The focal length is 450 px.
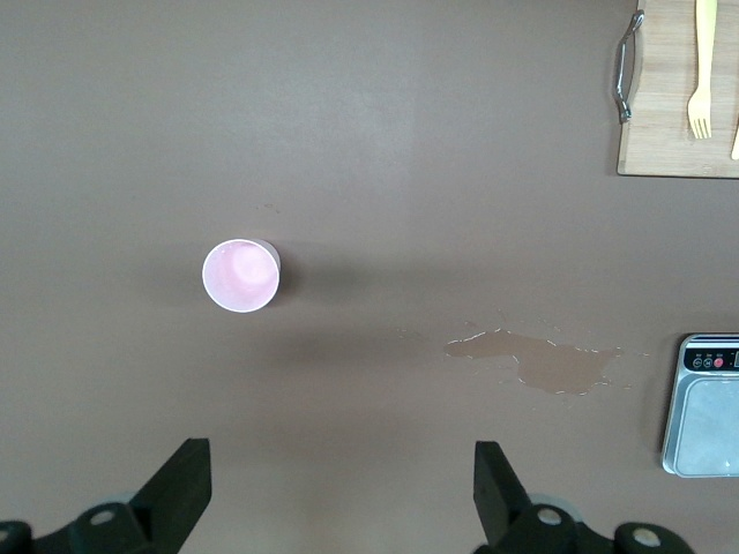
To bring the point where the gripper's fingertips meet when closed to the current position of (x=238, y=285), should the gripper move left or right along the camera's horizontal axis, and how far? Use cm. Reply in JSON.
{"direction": "left", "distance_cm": 14.4}

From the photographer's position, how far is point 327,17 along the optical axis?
483 mm

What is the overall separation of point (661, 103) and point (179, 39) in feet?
1.795

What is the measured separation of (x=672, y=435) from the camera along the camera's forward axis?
23.32 inches

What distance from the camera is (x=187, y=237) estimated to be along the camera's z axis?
0.525m

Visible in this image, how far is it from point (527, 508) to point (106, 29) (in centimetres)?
58.2

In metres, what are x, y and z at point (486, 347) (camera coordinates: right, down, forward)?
(0.146, 0.085, 0.577)

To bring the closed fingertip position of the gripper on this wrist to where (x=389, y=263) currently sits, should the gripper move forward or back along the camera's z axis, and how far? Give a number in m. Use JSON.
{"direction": "forward", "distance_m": 0.382}

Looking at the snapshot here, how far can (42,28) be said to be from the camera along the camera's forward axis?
18.42 inches

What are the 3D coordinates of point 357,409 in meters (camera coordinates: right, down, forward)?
(-0.021, 0.166, 0.584)

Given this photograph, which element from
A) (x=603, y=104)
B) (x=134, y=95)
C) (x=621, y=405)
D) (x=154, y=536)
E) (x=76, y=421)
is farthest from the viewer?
(x=621, y=405)

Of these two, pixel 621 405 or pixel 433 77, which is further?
pixel 621 405

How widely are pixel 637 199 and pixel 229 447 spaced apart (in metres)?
0.607

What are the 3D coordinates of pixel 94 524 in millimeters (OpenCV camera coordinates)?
(-63, 55, 101)

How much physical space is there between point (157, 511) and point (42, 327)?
543 mm

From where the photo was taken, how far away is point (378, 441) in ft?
1.956

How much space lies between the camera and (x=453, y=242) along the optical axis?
1.788 ft

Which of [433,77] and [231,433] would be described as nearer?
[433,77]

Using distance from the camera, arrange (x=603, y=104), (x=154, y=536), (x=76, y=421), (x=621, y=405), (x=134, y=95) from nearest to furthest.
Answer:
(x=154, y=536) < (x=134, y=95) < (x=603, y=104) < (x=76, y=421) < (x=621, y=405)

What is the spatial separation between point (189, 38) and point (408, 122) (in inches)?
9.97

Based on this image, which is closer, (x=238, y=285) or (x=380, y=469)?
(x=238, y=285)

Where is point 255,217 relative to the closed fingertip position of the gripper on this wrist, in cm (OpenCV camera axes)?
(-12.7, -13.8, 36.0)

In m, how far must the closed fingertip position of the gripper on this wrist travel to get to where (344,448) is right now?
0.460

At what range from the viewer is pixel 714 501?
649mm

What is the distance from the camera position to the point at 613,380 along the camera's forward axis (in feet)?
1.962

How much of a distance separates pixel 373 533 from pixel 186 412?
0.309m

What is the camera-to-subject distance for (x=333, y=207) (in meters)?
0.527
